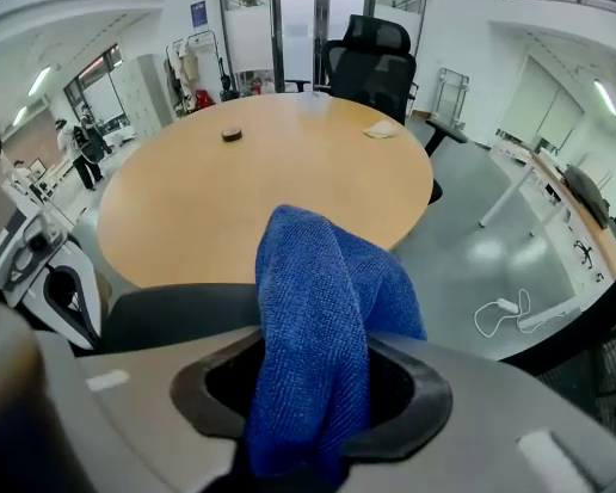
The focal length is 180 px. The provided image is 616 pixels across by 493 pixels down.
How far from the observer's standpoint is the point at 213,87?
252.9 centimetres

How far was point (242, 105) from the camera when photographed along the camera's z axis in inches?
24.82

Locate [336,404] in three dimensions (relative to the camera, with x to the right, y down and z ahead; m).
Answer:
(0.013, 0.074, 0.069)

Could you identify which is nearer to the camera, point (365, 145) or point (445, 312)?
point (365, 145)

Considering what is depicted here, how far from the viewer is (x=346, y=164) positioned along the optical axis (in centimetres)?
36.7

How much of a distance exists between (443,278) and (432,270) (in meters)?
0.096

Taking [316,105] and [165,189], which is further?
[316,105]

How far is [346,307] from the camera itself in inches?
3.21

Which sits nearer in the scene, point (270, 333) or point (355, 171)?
point (270, 333)

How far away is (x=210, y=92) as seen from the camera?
2.593 metres

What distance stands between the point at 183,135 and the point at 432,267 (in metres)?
1.523

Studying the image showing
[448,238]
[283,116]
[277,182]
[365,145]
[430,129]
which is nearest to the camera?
[277,182]

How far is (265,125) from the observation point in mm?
489

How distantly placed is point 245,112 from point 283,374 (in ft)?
2.603

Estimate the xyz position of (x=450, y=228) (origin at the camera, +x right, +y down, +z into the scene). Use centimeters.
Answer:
(121.6, -14.3, 128.2)

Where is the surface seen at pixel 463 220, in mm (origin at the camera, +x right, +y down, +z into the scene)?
(1449, -232, 1341)

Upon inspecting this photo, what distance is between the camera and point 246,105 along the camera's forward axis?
627 mm

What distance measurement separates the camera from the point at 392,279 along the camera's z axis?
0.341 feet

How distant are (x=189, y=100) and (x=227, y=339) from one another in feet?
14.579

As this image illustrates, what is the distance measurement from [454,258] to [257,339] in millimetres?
1530

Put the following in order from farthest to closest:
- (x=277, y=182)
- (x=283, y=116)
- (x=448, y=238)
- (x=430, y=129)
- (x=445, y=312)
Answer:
(x=430, y=129), (x=448, y=238), (x=445, y=312), (x=283, y=116), (x=277, y=182)

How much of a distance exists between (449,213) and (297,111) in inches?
62.84

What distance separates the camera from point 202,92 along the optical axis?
2.520m
